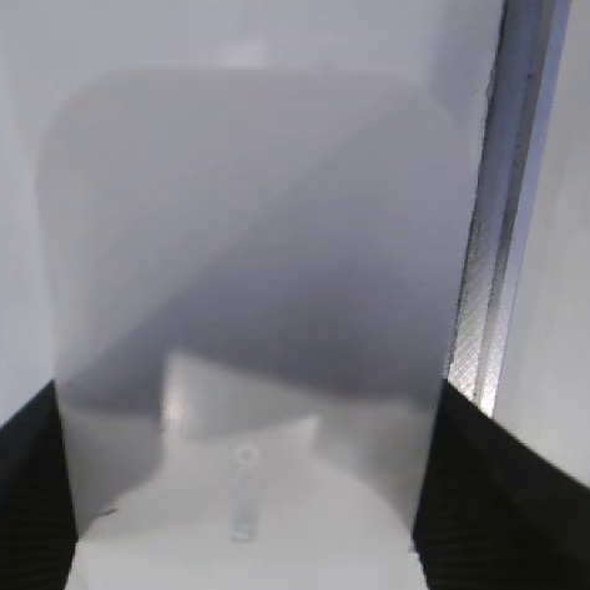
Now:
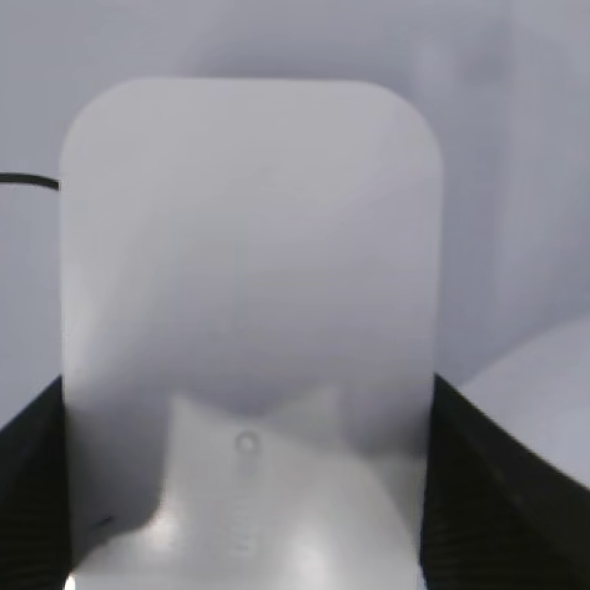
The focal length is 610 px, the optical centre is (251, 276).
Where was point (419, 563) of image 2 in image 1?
moved
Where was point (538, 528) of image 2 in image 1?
on the gripper
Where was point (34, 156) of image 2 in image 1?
out of view
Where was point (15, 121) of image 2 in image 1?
out of view
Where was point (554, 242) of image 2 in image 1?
out of view
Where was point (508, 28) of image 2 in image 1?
out of view
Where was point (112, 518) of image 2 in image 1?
moved
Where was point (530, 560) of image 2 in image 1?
on the gripper
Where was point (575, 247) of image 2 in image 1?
out of view
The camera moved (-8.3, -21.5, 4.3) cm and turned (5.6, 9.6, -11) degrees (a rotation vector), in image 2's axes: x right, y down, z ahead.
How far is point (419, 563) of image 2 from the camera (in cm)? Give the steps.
Same point in image 1: it moved, so can't triangulate
Depth by eye ≈ 10.4 cm
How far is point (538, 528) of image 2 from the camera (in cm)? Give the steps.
Same point in image 1: it moves with the camera, so can't triangulate
Depth by eye ≈ 6.9 cm
